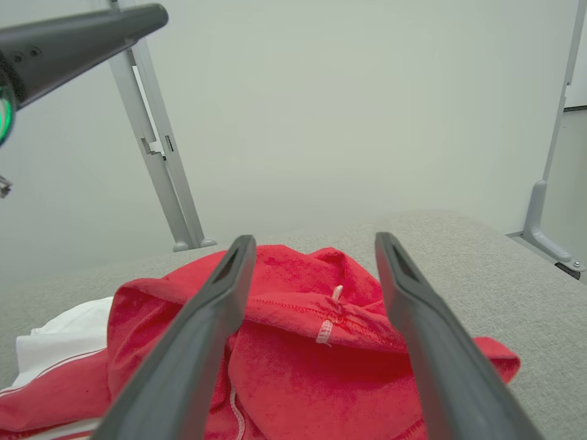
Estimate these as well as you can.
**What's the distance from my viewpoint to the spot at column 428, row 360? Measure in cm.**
6.5 cm

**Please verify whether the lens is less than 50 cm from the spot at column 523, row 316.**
yes

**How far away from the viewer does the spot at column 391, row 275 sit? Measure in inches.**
3.5 in

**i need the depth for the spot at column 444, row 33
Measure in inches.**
25.0 in

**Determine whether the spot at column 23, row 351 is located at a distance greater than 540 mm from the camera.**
no

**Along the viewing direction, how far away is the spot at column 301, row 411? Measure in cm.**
20.1 cm

